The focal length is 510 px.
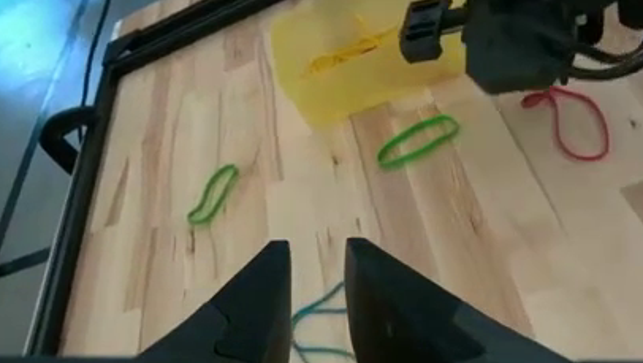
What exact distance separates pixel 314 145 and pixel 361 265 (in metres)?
0.42

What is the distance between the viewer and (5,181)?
2366mm

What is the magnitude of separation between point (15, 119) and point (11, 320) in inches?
57.09

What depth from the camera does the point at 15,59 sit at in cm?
330.5

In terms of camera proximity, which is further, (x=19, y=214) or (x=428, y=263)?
(x=19, y=214)

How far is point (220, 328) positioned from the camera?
0.219 feet

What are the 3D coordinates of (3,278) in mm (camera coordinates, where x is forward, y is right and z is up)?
(1915, -1253, -383)

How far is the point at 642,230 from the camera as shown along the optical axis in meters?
0.35

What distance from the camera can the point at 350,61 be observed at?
18.13 inches

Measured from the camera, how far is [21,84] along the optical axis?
301.3 cm

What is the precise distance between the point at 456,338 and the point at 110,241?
529 millimetres

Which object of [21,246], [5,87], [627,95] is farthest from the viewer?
[5,87]

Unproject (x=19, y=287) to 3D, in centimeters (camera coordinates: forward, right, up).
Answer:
(184.9, -114.5, -40.4)

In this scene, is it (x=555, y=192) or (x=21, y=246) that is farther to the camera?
(x=21, y=246)

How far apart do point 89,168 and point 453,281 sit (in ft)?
1.52

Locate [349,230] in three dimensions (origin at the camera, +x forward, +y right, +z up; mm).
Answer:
(432, 22, -41)

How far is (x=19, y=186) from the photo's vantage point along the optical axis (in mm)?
2284

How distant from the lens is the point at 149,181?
22.54 inches

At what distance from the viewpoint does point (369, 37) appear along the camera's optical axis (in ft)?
1.88

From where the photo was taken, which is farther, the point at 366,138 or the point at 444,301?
the point at 366,138

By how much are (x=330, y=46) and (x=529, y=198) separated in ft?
0.94

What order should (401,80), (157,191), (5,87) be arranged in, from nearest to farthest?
(401,80)
(157,191)
(5,87)

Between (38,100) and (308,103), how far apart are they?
2808 millimetres
